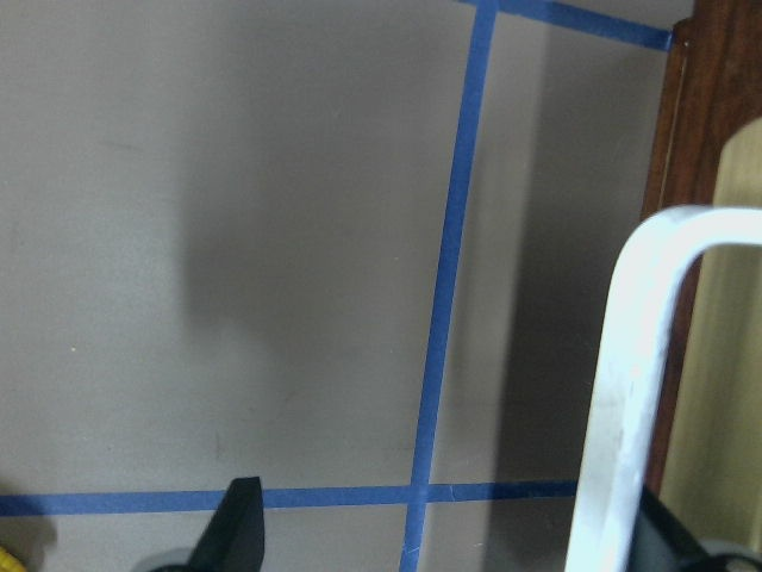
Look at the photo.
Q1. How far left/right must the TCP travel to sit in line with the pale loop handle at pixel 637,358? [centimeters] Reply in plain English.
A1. Best guess: 5.0 cm right.

